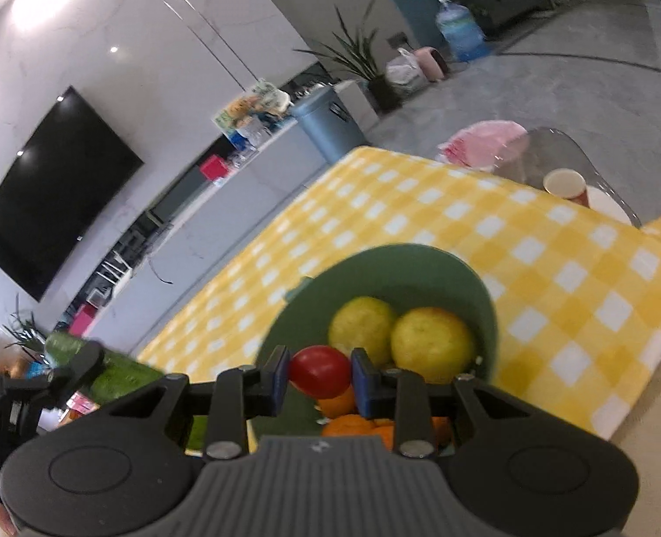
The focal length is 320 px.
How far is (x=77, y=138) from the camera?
1.303 metres

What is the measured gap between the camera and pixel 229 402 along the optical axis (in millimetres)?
74

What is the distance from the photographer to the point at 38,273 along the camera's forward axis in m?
1.452

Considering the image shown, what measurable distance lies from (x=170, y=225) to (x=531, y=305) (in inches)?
74.92

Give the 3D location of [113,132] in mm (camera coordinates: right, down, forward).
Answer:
(-1174, -755, 1393)

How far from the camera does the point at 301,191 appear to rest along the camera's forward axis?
5.781ft

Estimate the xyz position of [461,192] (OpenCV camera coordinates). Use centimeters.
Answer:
(16.5, -9.6, 38.2)

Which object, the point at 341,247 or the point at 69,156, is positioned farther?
the point at 69,156

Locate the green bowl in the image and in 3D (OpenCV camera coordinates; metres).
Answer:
[414, 267], at (0.069, -0.001, 0.264)

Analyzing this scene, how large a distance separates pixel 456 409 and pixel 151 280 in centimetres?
187.3

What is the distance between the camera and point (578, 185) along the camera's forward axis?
0.425m

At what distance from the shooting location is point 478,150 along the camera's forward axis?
2.556 ft

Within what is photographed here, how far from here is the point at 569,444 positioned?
4.8 centimetres

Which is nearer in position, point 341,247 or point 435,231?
point 435,231

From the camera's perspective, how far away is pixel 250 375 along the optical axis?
0.096 meters

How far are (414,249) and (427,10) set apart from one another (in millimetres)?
2516

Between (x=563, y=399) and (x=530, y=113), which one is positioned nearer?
(x=563, y=399)

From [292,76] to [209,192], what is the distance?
86.8 cm

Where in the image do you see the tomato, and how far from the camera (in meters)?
(320, 371), 0.125 meters
